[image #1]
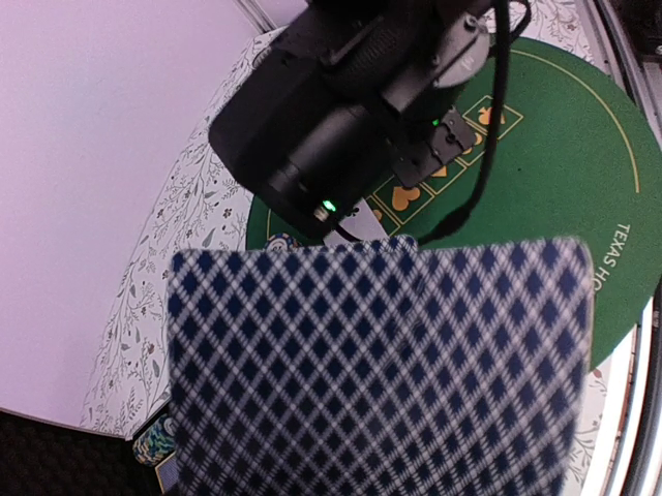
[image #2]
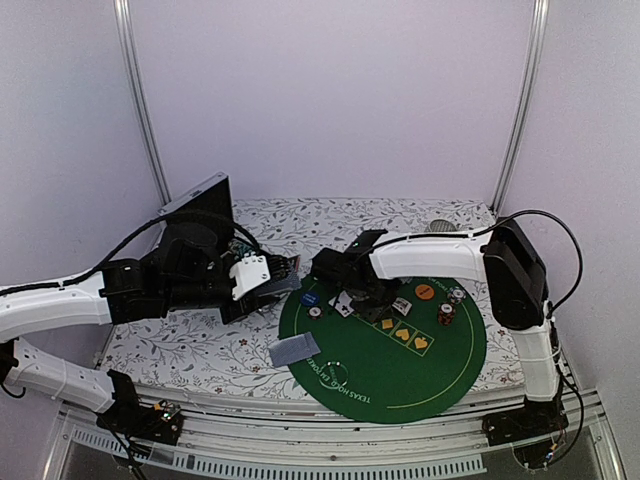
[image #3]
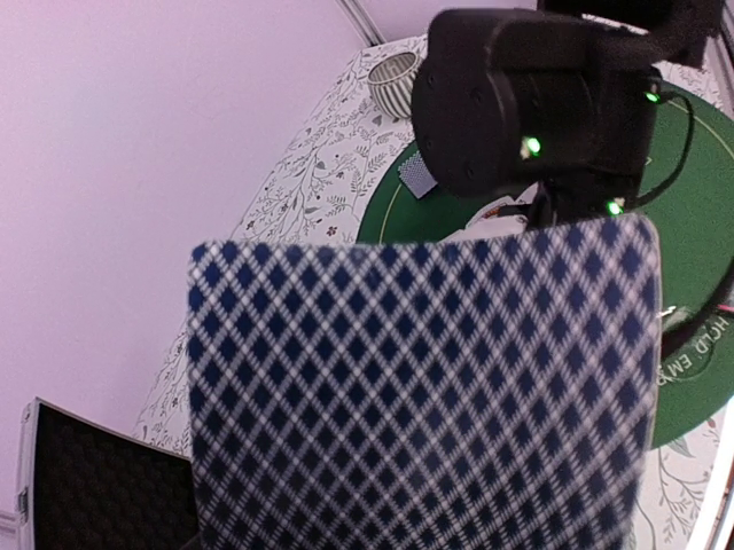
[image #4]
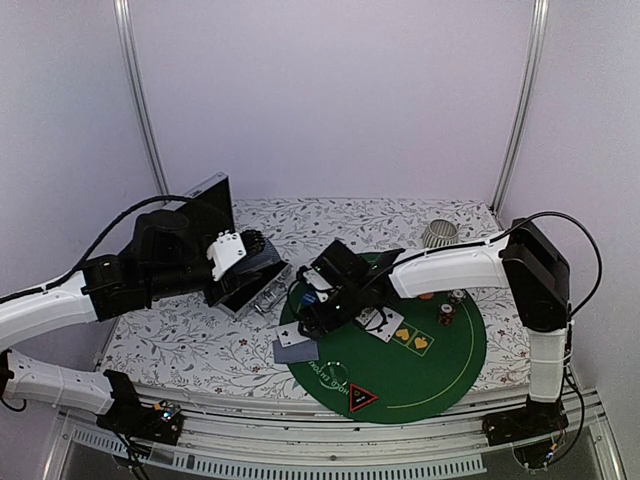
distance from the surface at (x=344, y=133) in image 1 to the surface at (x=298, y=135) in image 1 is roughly 0.7 inches
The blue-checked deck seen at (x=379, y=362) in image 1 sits 1.7 inches from the camera.
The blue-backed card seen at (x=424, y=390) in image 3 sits 2.0 inches from the camera.
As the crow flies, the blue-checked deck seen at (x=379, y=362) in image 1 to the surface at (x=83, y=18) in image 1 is 28.3 inches.
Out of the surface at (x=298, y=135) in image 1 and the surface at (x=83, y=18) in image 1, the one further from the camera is the surface at (x=83, y=18) in image 1.
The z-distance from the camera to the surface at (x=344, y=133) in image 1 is 4.8 inches.
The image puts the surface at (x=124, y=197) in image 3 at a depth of 19.8 inches.
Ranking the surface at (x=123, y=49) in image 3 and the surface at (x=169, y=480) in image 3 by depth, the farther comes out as the surface at (x=123, y=49) in image 3.
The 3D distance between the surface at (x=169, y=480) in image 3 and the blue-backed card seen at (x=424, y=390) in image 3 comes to 16.9 inches.
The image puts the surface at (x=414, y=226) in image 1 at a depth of 13.0 inches.
